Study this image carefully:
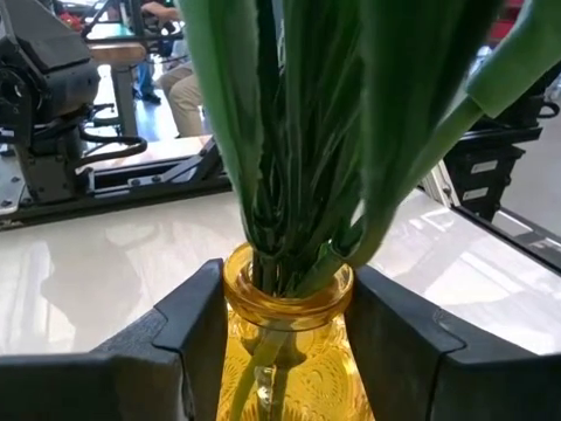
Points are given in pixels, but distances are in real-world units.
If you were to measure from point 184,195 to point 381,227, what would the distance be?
33.8 centimetres

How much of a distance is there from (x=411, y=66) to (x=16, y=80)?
0.319 m

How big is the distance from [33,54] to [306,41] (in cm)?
30.0

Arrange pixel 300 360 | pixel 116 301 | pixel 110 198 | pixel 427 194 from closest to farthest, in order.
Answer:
pixel 300 360, pixel 116 301, pixel 110 198, pixel 427 194

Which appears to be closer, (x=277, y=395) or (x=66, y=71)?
(x=277, y=395)

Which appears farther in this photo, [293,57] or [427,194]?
[427,194]

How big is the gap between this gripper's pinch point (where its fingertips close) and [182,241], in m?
0.238

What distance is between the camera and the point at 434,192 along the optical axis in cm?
41.1

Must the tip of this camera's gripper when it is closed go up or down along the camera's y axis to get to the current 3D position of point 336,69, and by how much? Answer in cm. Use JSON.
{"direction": "up", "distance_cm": 4.4}

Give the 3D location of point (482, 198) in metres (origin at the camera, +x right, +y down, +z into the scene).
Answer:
(0.292, -0.018, 0.572)

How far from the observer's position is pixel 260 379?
0.332 feet

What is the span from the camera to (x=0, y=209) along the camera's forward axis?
1.050 ft

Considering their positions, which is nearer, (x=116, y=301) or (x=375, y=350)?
(x=375, y=350)

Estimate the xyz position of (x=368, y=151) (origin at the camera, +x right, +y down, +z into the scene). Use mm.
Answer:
(15, -10, 67)

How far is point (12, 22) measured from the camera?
0.267m

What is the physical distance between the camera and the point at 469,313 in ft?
0.895

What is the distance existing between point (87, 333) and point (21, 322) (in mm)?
49

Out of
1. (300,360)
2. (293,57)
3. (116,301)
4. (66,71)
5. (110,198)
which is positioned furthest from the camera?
(110,198)

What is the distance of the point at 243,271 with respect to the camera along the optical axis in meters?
0.099

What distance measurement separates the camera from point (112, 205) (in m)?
0.365

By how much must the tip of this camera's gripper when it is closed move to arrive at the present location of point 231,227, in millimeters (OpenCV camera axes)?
(-48, -4, 244)

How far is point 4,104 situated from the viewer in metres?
0.285

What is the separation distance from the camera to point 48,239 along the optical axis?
1.060ft

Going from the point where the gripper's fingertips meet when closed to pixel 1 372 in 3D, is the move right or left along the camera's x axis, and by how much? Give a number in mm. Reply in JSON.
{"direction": "left", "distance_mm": 28}

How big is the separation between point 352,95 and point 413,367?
0.048 meters

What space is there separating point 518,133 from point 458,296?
1.209 ft

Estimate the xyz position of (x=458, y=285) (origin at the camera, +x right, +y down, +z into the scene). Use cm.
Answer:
(13.5, 5.8, 29.8)
